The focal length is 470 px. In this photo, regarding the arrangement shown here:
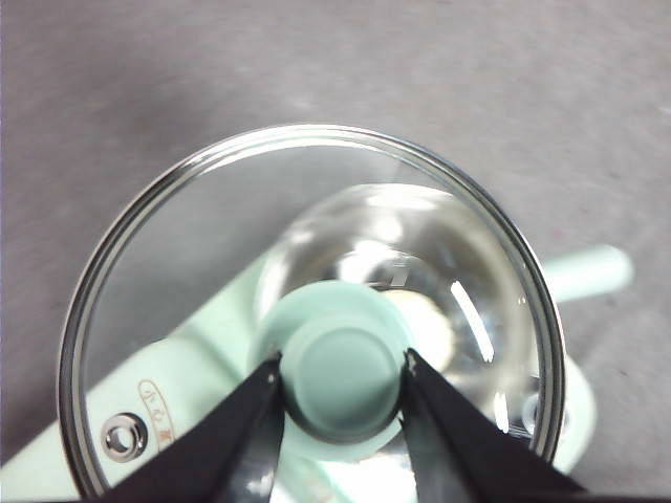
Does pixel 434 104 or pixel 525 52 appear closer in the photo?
pixel 434 104

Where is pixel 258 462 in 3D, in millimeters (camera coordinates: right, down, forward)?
(-17, 41, 94)

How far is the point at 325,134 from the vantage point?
156 millimetres

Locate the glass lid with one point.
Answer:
(317,310)

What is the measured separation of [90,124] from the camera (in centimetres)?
40.4

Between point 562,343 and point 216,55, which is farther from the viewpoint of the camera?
point 216,55

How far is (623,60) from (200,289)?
48.6 centimetres

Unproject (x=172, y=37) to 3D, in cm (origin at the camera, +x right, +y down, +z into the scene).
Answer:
(-15.5, -19.5, 43.5)

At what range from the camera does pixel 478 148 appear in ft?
1.487

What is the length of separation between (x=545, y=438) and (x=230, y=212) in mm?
307

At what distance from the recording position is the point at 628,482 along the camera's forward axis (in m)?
0.395

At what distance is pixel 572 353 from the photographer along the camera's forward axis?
0.417m

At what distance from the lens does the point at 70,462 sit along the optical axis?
138 mm

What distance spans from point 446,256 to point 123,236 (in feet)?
0.361

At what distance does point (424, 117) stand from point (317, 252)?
0.307 metres

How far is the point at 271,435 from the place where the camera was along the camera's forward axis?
0.102m

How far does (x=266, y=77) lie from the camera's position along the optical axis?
438mm

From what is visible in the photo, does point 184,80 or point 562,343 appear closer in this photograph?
point 562,343
